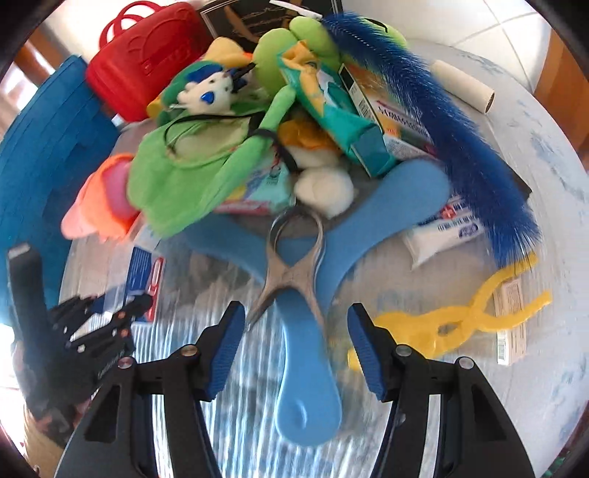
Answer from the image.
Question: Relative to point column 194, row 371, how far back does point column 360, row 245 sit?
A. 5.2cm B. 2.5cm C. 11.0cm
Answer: C

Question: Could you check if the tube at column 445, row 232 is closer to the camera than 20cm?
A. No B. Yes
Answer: B

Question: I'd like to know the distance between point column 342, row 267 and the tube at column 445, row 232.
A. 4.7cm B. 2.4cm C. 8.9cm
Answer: C

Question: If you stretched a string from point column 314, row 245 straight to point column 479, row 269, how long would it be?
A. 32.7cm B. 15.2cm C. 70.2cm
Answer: B

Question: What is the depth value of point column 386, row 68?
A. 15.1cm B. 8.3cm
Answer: A

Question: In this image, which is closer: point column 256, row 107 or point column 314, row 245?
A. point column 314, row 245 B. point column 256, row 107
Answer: A

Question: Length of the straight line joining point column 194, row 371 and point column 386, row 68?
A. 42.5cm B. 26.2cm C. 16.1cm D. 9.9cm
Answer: B

